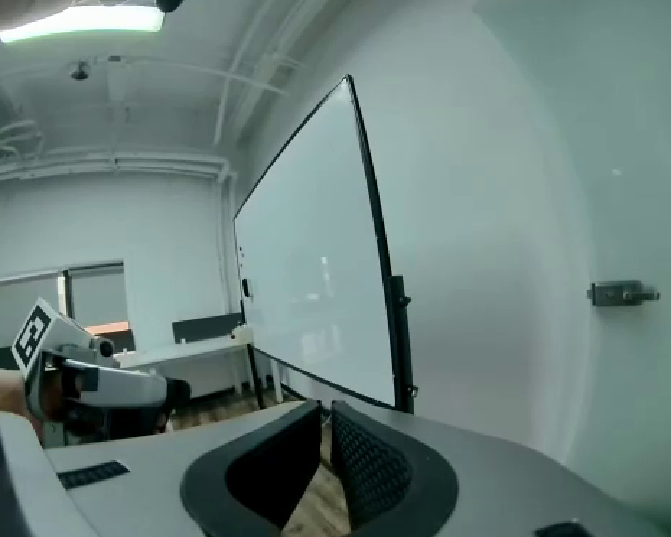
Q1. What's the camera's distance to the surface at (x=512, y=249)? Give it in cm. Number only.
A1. 68.3

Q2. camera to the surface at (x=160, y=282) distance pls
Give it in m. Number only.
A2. 2.098

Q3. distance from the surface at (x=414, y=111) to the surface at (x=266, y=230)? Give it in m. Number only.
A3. 0.931

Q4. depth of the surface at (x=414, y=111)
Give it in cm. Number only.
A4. 94.3

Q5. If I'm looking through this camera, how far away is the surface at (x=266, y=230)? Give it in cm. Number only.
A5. 98.7

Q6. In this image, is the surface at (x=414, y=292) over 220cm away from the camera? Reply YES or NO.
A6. NO.

